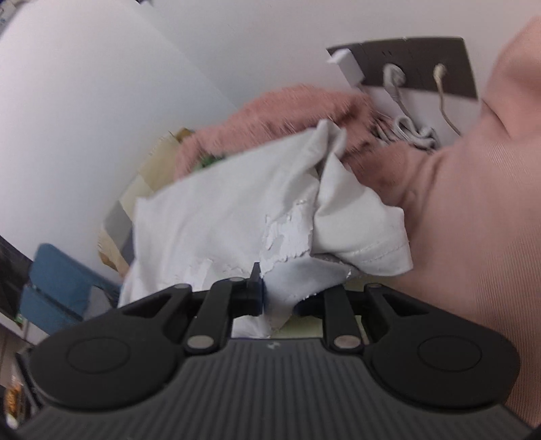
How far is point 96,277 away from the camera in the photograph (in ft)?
4.05

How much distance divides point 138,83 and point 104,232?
0.75 m

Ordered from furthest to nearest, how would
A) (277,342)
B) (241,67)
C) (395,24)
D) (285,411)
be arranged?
(241,67) > (395,24) > (277,342) > (285,411)

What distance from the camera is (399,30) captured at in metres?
0.22

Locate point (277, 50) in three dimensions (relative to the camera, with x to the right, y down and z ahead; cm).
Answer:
(0.5, -35.6, 48.3)

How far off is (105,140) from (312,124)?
3.825ft

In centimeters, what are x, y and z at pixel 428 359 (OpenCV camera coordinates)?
(3.6, 3.5, 4.3)

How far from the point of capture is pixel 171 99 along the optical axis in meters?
1.09

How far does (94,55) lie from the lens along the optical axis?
823 millimetres

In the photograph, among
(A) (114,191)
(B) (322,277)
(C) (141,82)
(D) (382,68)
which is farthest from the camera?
(A) (114,191)

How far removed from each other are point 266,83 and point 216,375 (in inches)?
30.89

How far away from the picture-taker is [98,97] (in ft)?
3.04

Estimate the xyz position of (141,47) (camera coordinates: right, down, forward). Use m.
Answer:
(-0.660, -0.800, 0.920)

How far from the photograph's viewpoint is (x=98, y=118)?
3.172 ft

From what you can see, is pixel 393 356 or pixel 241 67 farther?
pixel 241 67

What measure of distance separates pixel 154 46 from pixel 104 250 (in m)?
1.06

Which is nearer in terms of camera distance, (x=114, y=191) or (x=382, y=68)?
(x=382, y=68)

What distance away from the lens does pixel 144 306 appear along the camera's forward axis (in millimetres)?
72

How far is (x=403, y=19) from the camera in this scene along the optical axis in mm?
197

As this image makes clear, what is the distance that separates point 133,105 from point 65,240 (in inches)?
34.41

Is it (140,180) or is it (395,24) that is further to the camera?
(140,180)

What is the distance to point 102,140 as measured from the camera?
1.02 m

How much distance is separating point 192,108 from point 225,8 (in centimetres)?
77.5
